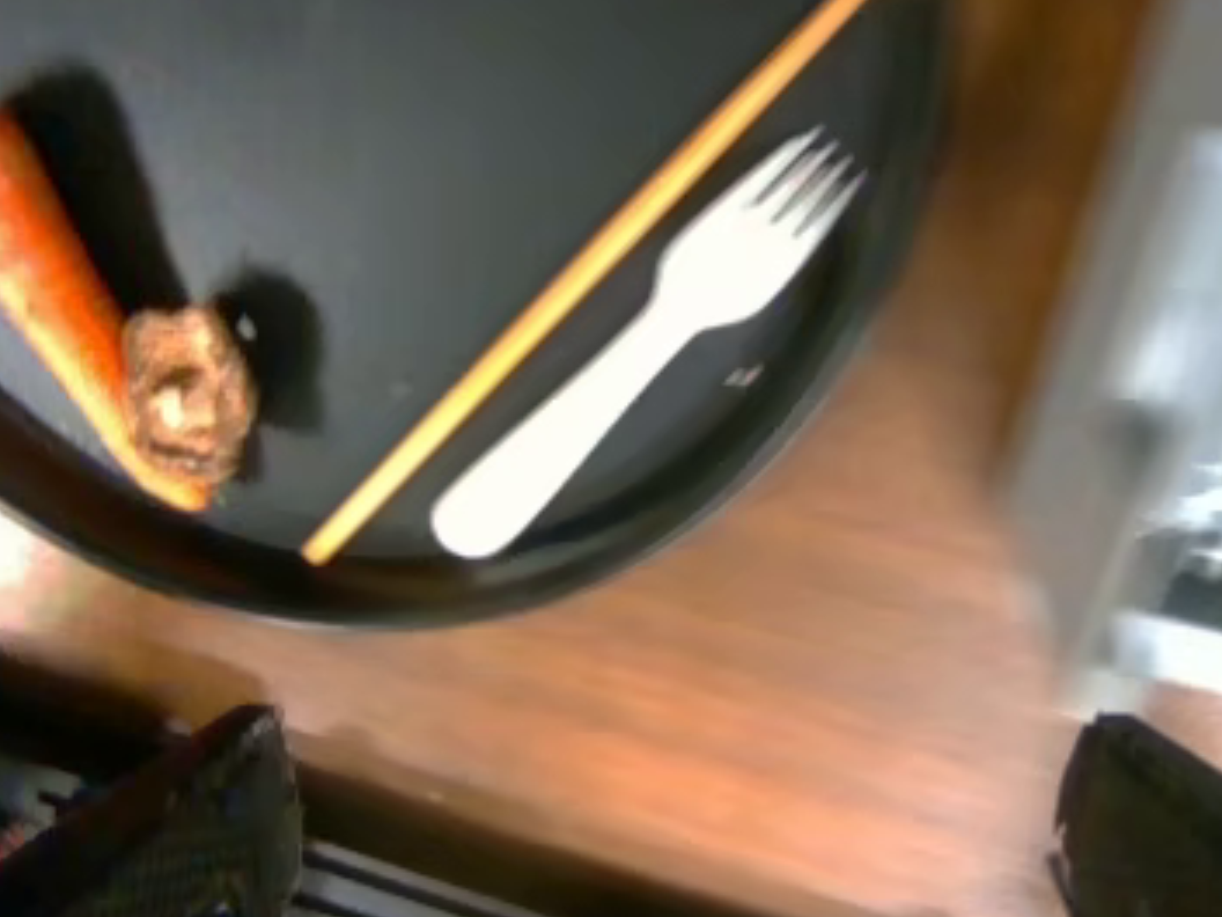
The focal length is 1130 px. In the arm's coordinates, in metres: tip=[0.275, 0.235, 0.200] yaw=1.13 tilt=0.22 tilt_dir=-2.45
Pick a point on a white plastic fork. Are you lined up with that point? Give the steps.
White plastic fork: at (748, 241)
Spot straight below the gripper: (844, 243)
Error right in the image ≈ -0.024 m
Error up in the image ≈ -0.001 m
Image right, in the arm's axes = (cos(yaw), sin(yaw)) = (cos(1.13), sin(1.13)) = (0.427, 0.904)
Image up, in the arm's axes = (-sin(yaw), cos(yaw)) = (-0.904, 0.427)
Move = error right × image right + error up × image up = -0.024 × (0.427, 0.904) + (-0.001) × (-0.904, 0.427) = (-0.009, -0.022) m
New position = tip + move = (0.275, 0.235) + (-0.009, -0.022) = (0.266, 0.213) m
Distance to move = √((-0.009)² + (-0.022)²) = 0.024 m
Lined up (within 0.02 m)? 0.024 ≥ 0.02, so no
